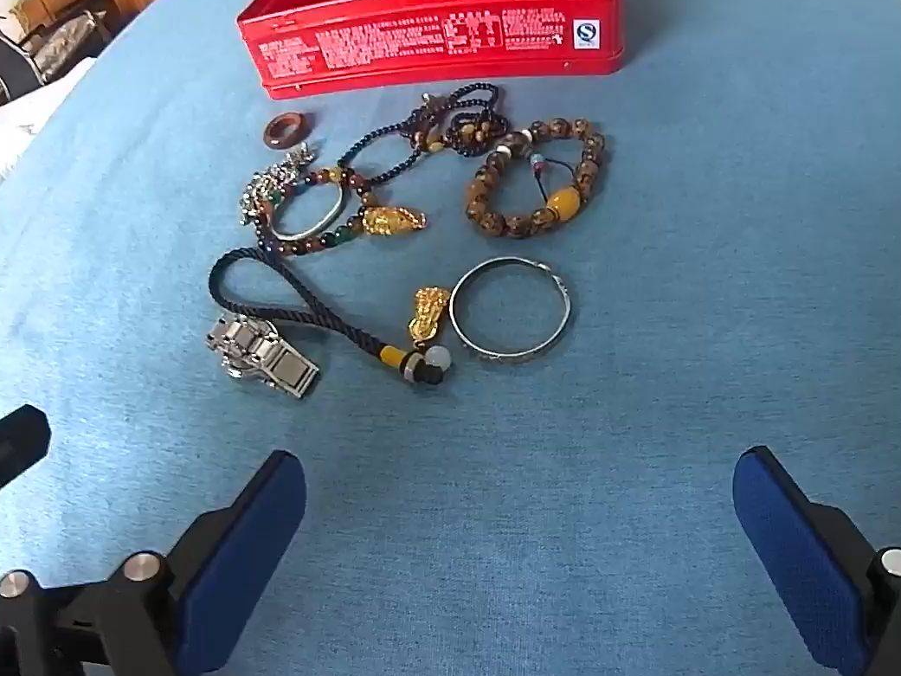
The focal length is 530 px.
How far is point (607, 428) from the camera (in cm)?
18.2
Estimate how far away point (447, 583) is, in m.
0.16
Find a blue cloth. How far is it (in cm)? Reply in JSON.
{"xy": [521, 614], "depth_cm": 14.9}
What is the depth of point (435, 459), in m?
0.18
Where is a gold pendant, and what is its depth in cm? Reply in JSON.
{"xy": [382, 221], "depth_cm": 23.8}
